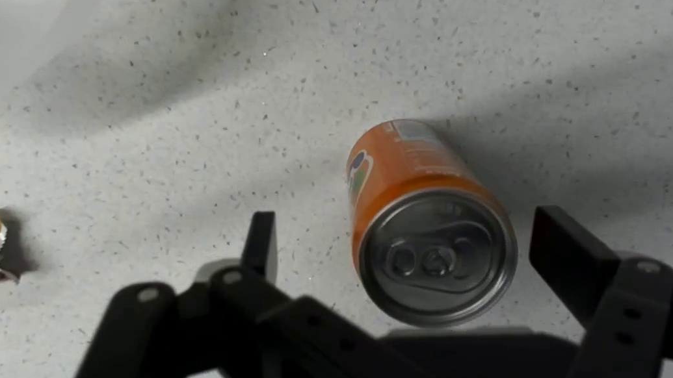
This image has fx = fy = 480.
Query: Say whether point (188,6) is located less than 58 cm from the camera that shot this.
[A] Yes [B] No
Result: [A]
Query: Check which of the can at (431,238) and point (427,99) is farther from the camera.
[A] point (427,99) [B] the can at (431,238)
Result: [A]
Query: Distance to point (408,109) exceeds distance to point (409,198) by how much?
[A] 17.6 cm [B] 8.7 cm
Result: [B]
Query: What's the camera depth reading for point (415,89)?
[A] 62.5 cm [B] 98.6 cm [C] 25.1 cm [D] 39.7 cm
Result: [C]
